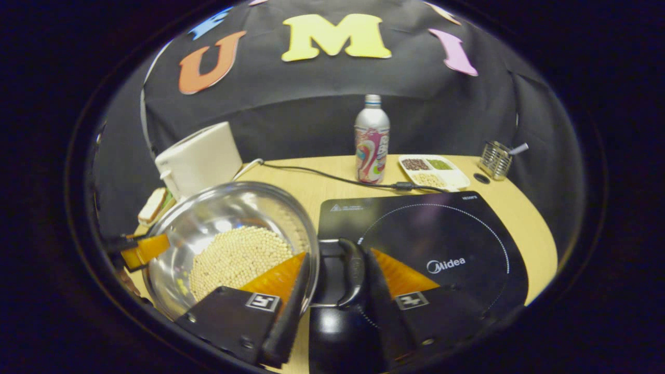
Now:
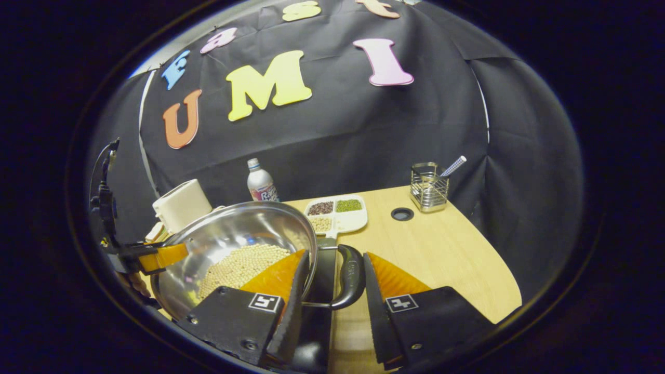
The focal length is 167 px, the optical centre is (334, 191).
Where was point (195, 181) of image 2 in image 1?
[225, 124]
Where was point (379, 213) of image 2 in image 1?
[466, 175]
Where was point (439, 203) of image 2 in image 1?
[502, 174]
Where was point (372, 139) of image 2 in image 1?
[438, 110]
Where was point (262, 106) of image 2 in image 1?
[331, 52]
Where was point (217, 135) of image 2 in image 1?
[261, 74]
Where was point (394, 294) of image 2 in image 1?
on the gripper
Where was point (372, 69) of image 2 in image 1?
[447, 55]
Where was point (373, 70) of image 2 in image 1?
[447, 56]
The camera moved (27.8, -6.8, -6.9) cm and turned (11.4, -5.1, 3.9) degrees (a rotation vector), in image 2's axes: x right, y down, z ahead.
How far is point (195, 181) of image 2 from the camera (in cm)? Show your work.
Same point in image 1: (225, 124)
Lens distortion: too large to triangulate
Depth ≈ 49.2 cm
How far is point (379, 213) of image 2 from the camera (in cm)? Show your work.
Same point in image 1: (466, 175)
Lens distortion: too large to triangulate
Depth ≈ 39.0 cm
